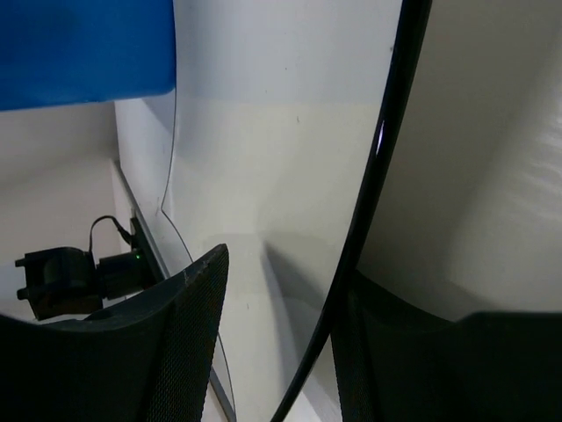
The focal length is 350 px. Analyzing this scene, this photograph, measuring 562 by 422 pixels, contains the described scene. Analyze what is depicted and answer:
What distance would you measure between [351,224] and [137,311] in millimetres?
76

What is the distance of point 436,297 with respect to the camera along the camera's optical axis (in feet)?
0.345

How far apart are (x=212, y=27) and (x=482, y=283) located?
0.634ft

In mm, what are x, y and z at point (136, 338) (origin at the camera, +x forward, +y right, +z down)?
(62, -28, 24)

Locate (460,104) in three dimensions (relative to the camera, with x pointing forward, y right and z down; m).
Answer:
(0.089, 0.045, -0.027)

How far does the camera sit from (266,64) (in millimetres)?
159

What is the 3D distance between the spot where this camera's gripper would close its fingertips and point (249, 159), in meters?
0.064

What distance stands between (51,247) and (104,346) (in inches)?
32.43

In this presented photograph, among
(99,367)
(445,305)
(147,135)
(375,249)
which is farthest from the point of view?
(147,135)

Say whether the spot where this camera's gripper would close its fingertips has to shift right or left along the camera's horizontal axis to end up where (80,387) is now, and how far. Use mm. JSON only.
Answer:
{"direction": "left", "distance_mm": 26}

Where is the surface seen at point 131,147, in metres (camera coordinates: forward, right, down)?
(0.513, -0.236, -0.092)

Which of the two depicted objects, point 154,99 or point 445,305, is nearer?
point 445,305

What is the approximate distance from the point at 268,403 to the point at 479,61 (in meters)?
0.230

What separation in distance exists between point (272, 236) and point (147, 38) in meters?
0.160

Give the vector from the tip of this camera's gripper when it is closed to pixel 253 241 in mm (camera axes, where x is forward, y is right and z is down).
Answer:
(54, -15, 0)

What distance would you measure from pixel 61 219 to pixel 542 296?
0.819 meters

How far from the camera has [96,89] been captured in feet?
0.739

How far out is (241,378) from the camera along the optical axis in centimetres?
27.1

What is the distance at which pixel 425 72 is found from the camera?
96mm

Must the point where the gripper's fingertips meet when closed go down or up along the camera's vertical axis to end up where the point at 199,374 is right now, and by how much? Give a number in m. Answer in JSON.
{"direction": "down", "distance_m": 0.032}

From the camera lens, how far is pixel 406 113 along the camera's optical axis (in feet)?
0.339

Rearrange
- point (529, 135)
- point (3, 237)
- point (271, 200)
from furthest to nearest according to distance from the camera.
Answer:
point (3, 237)
point (271, 200)
point (529, 135)

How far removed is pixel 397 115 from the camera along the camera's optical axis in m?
0.101

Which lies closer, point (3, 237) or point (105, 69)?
point (105, 69)

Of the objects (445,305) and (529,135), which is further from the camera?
(445,305)

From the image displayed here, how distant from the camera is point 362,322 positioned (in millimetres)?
77

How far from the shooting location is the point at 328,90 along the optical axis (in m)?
0.126
